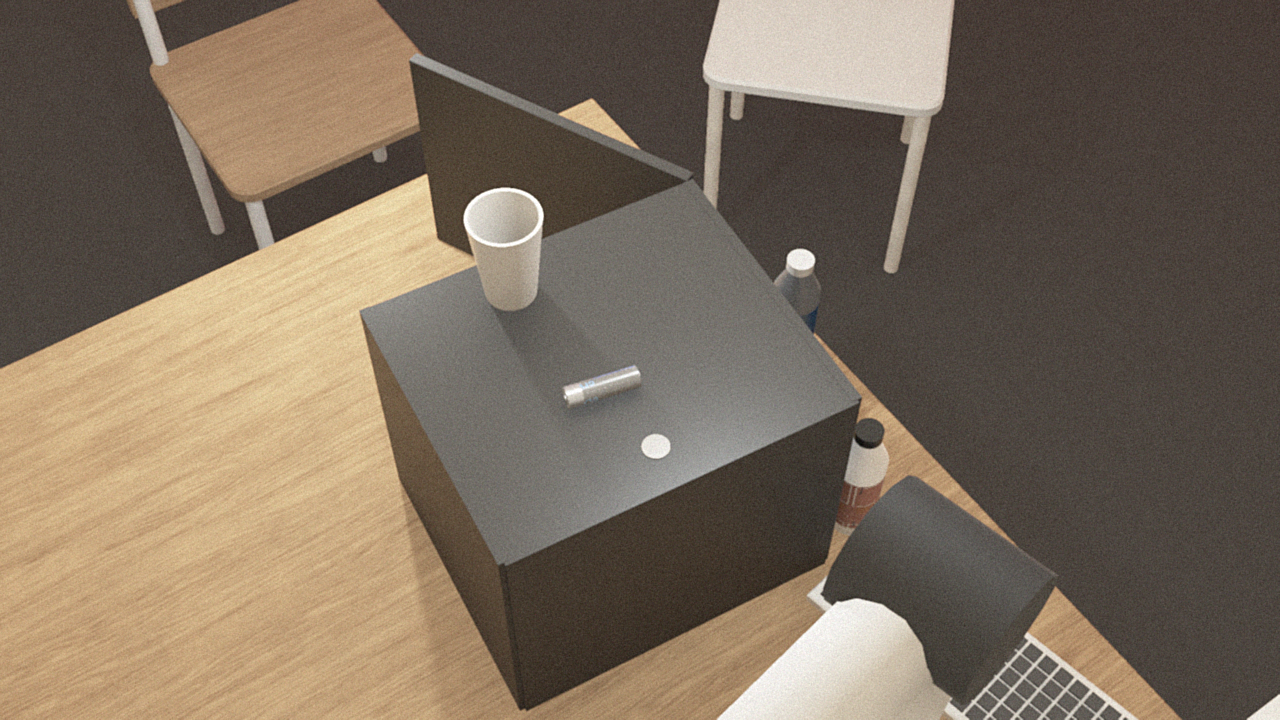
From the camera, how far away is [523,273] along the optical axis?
135.7 cm

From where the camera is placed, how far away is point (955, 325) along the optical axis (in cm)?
290.2

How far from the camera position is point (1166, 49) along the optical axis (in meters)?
3.399

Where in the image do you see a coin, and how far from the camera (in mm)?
[655,446], 1306 mm

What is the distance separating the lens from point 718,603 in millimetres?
1513

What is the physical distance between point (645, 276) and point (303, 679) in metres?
0.541

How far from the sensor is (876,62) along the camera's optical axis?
2.686m

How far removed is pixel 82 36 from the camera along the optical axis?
3413 mm

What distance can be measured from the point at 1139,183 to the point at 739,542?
2045mm

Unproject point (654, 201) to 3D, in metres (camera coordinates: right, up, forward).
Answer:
(0.015, 0.161, 1.489)

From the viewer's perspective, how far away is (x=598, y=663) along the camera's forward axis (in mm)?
1474

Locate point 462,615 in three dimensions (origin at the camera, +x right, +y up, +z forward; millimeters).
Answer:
(-187, -269, 1538)

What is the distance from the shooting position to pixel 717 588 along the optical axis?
148.4 cm

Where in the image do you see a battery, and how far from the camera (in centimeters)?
(602, 387), 132.4 centimeters

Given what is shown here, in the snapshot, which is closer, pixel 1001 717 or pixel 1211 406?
pixel 1001 717

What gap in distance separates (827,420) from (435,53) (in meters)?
2.280

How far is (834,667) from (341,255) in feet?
3.565

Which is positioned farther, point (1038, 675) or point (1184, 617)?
point (1184, 617)

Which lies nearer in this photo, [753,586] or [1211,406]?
[753,586]
